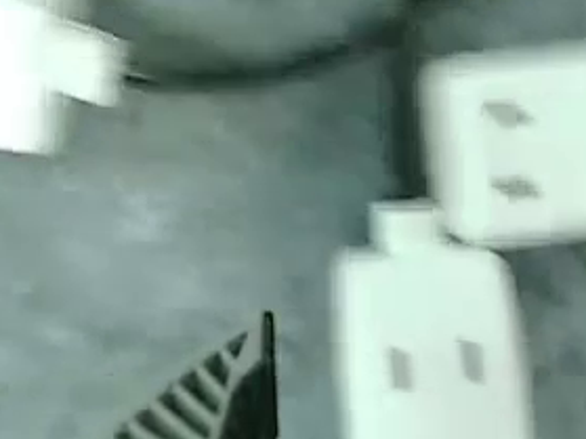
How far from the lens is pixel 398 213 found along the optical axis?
0.535ft

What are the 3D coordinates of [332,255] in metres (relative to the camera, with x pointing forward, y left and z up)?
(0.174, -0.007, -0.007)

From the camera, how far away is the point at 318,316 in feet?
0.573

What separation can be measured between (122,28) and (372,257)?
6.0 centimetres

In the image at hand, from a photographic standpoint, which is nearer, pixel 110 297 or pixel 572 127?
pixel 572 127

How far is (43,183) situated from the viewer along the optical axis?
0.172m

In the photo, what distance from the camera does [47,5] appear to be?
14.6 centimetres

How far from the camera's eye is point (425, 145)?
0.565 feet

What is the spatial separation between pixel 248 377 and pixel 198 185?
2.80 inches

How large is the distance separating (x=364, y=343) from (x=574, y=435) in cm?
5.0

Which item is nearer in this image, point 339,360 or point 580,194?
point 580,194

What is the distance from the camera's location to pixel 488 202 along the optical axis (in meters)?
0.153

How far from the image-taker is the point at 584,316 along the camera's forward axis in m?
0.176

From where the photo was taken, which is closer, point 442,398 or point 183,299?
point 442,398

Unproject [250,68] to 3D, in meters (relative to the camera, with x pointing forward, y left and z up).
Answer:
(0.170, 0.008, 0.027)

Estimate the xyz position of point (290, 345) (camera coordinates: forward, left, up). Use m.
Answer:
(0.175, 0.000, -0.023)

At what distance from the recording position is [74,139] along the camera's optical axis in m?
0.172

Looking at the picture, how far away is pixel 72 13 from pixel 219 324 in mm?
60

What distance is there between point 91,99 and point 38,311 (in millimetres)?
41

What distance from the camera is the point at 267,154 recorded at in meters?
0.172

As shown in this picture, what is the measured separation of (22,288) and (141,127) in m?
0.035
